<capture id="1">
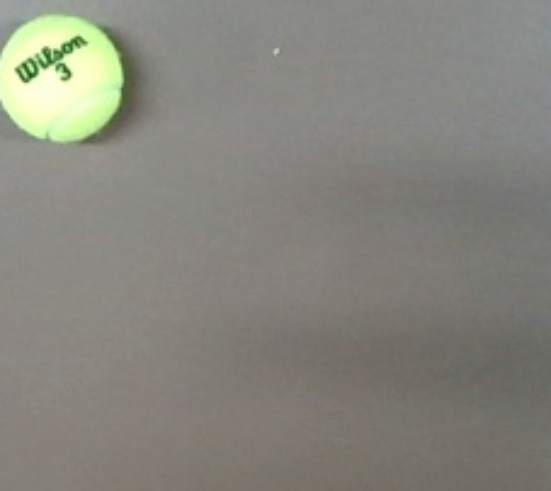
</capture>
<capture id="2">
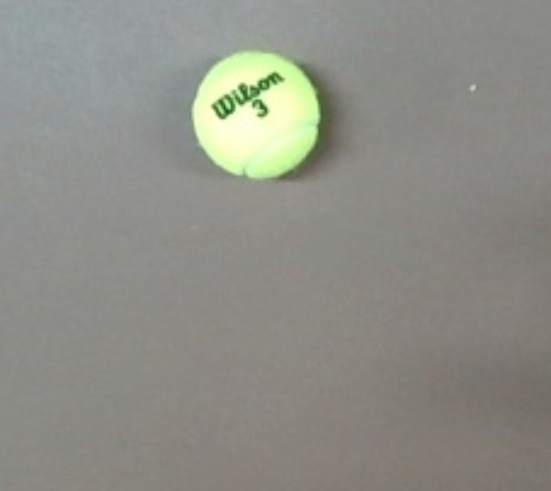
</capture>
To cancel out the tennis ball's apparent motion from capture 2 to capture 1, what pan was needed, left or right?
Left
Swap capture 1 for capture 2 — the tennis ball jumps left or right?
Right
